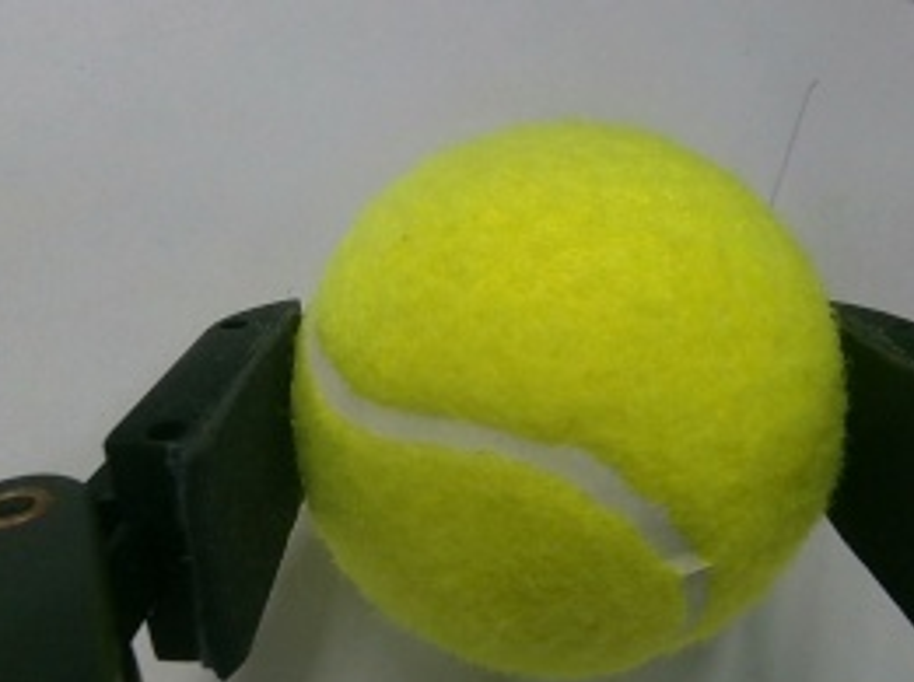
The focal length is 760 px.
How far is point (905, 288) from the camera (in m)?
0.176
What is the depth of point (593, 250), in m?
0.072
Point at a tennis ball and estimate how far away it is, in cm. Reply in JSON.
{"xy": [565, 393], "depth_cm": 6.9}
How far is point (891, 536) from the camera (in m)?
0.089
